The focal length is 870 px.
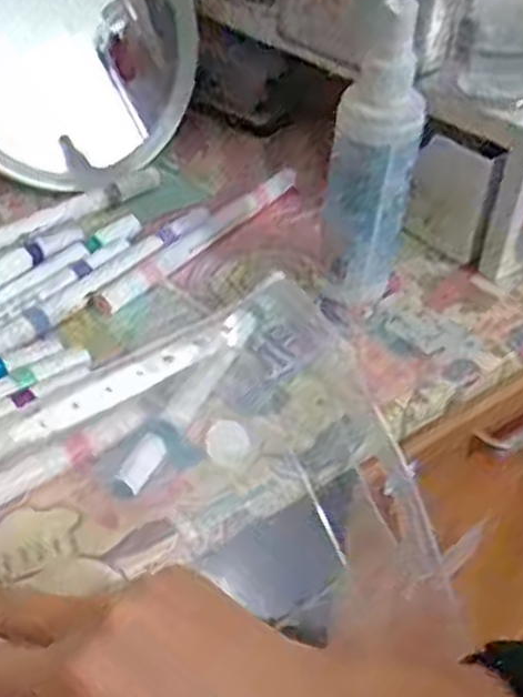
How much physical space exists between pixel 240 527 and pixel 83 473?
0.229 feet

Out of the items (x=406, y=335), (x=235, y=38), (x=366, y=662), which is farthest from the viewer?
(x=235, y=38)

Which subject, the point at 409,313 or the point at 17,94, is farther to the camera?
the point at 17,94

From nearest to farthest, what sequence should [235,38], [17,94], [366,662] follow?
[366,662] < [17,94] < [235,38]

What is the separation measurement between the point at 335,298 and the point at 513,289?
0.090 meters

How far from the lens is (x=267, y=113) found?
603 mm

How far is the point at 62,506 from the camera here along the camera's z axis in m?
0.347

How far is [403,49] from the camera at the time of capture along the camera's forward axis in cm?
40.3

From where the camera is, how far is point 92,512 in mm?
346

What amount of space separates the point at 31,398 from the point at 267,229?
19.1 centimetres

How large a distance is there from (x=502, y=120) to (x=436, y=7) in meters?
0.075

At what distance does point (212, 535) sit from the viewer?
347mm

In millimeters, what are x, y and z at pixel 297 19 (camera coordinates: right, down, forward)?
(18, -177, 537)

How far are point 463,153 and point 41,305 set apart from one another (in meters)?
0.223

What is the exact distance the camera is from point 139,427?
0.377 metres

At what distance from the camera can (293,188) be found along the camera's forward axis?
1.820 ft

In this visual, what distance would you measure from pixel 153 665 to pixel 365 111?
0.266m

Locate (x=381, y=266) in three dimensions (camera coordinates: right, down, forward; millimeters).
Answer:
(59, -37, 459)

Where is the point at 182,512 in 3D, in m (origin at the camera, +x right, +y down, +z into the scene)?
(-0.032, 0.067, 0.347)

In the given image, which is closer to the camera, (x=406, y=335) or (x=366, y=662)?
(x=366, y=662)

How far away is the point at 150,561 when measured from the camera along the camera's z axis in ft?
1.088

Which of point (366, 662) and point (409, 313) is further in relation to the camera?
point (409, 313)

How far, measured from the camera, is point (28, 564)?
1.071ft
